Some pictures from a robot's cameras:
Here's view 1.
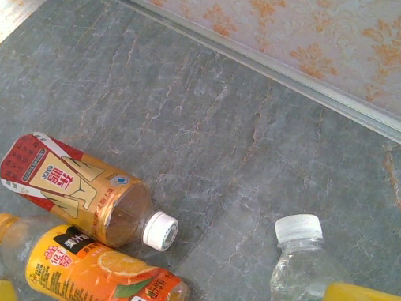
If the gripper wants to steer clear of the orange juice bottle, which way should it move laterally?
right

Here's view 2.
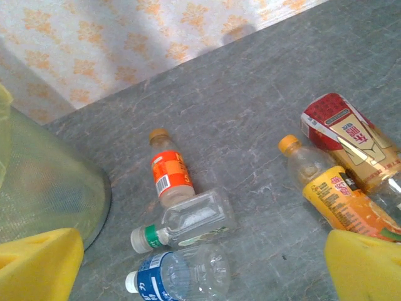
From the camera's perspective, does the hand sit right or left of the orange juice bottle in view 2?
left

